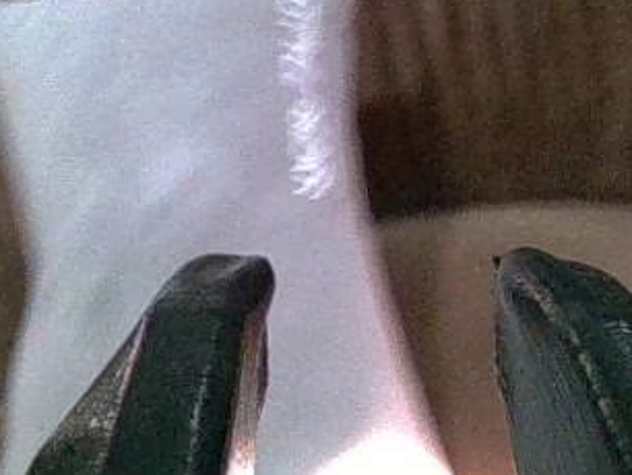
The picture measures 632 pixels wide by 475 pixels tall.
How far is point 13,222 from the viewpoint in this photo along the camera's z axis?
58.0 cm

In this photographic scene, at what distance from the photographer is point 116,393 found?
7.1 centimetres

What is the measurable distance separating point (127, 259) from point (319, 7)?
0.219 metres

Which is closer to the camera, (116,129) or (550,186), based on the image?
(116,129)

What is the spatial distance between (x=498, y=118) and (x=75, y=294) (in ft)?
1.358

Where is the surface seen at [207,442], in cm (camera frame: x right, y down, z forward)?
(-0.8, 1.5, 6.4)

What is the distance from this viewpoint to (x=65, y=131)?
1.662 feet

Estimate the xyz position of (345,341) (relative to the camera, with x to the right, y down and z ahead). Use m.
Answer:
(0.017, 0.058, 0.477)

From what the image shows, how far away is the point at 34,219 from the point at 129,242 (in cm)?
7.9

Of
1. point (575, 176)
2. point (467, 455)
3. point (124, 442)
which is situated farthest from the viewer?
point (575, 176)

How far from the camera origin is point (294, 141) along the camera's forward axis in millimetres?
516

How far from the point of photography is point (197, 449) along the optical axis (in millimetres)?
63

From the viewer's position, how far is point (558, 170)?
2.477 feet

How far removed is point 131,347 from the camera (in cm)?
7.6

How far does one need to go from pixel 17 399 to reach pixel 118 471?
1.489 ft

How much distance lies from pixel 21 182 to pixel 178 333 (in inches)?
19.11

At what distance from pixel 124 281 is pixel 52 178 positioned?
87mm

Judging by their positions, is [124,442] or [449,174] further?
[449,174]

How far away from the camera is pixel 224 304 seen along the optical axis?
0.263 feet

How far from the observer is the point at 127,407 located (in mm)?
69

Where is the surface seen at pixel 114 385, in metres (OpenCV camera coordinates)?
(-0.017, 0.012, 0.072)

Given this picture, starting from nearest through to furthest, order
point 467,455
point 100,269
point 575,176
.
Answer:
point 100,269
point 467,455
point 575,176

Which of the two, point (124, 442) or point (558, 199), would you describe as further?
point (558, 199)
